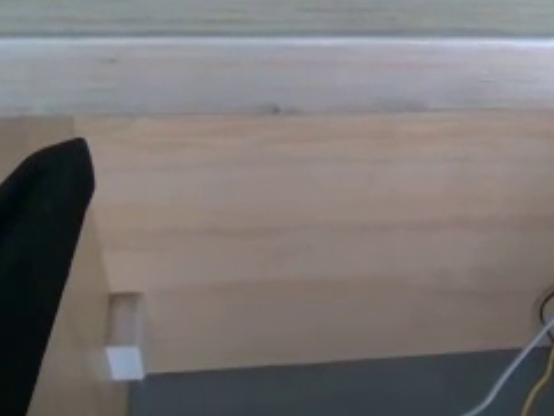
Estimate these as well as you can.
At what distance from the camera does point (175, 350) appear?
roughly 1.029 m
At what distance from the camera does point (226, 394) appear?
roughly 1.065 m
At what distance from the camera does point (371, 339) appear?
roughly 1.063 m
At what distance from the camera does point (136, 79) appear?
roughly 0.128 m
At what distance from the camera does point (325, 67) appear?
roughly 0.127 m
